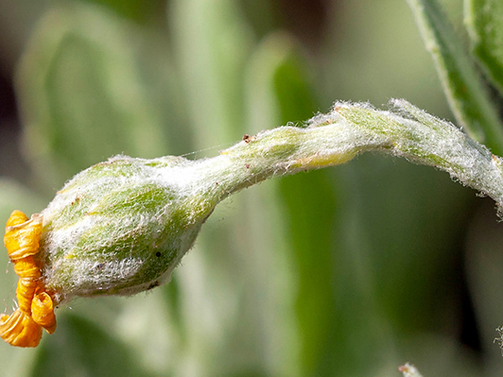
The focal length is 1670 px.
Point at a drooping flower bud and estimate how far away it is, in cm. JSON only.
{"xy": [179, 200], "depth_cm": 9.5}
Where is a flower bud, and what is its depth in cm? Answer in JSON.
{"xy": [106, 236], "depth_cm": 9.5}
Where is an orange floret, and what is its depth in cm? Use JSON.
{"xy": [26, 285], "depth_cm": 9.6}
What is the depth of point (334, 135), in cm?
9.3
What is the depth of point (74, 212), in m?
0.096
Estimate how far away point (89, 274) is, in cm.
9.5
